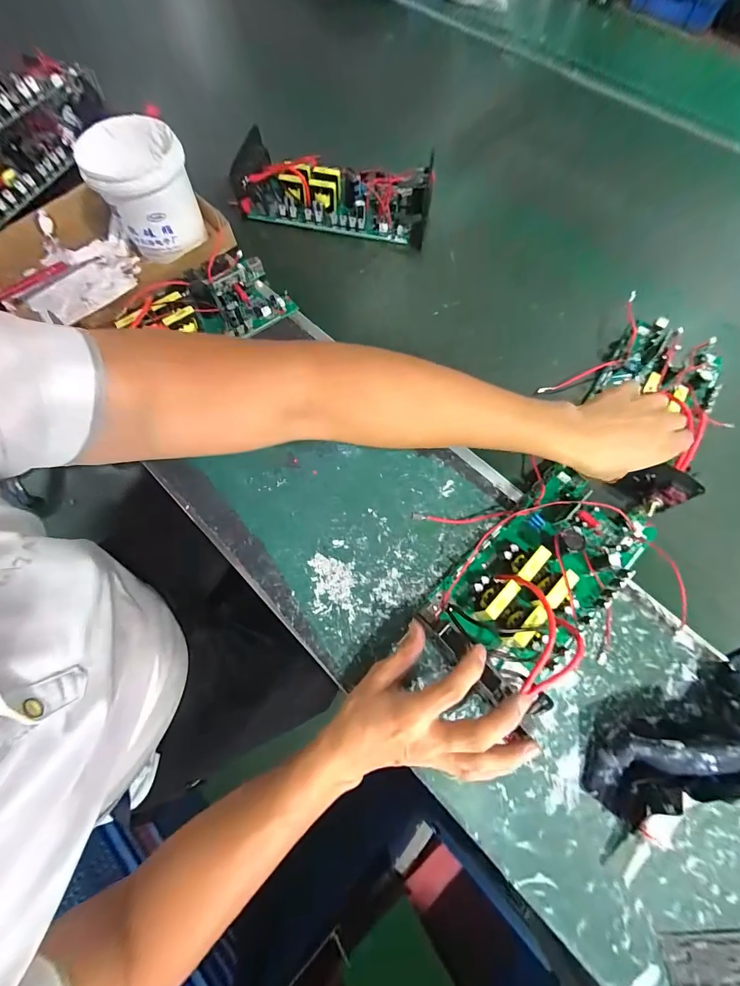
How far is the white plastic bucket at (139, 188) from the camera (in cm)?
50.3
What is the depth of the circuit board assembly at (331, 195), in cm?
56.9
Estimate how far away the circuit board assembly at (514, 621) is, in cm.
36.5
